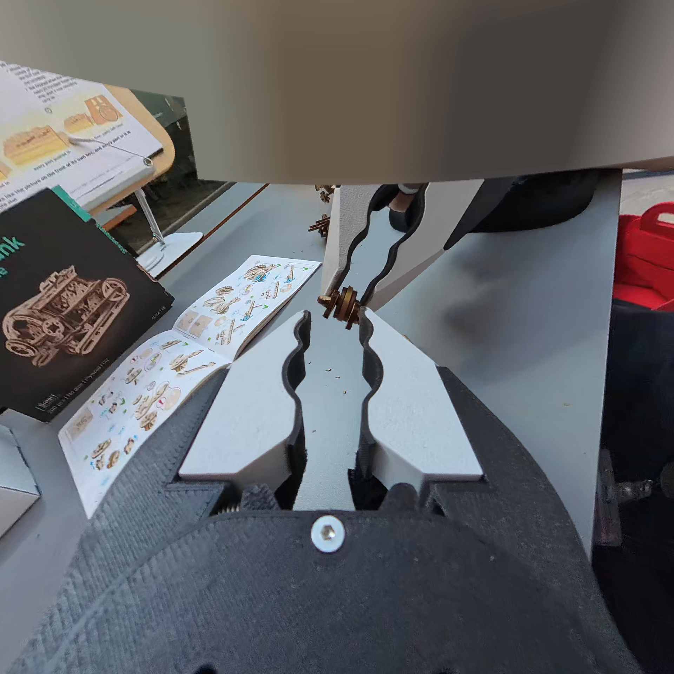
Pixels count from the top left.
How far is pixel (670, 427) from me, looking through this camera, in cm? 23.9 centimeters
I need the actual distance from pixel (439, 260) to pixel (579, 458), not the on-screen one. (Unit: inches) 7.2 inches
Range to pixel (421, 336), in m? 0.216 meters
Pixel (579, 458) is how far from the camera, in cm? 13.6 centimeters
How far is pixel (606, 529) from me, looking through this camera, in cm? 21.9 centimeters
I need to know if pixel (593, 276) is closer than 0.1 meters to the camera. no
